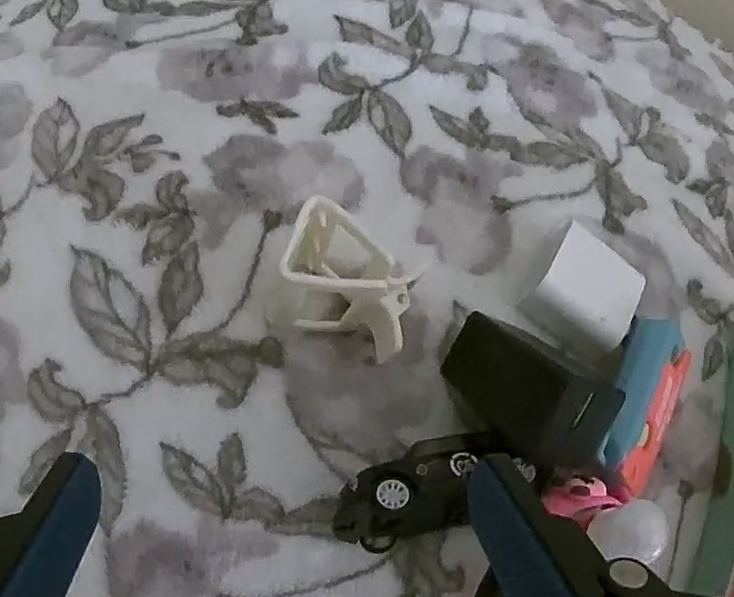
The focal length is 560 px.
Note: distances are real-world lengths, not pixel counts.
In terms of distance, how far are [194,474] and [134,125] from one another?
162 millimetres

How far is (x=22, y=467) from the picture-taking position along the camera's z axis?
170mm

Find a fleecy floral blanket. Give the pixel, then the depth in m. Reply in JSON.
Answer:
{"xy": [10, 233], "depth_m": 0.206}

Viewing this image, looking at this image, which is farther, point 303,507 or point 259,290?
point 259,290

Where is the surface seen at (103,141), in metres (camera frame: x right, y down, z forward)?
(-0.120, -0.074, 0.231)

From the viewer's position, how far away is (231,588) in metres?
0.17

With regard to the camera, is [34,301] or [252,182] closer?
[34,301]

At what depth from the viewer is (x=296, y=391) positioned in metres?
0.20

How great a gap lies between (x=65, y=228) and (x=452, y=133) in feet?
0.61

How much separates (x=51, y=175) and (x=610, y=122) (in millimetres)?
294

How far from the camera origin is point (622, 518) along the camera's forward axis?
0.14 m

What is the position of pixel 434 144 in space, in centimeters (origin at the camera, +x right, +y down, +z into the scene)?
(3.3, -7.3, 25.9)

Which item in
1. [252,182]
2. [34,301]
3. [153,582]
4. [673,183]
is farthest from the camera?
[673,183]

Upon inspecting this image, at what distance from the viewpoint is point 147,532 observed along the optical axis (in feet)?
0.56

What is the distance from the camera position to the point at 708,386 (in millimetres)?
234

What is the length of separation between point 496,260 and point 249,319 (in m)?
0.11

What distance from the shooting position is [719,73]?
346 millimetres

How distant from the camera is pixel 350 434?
0.20 metres
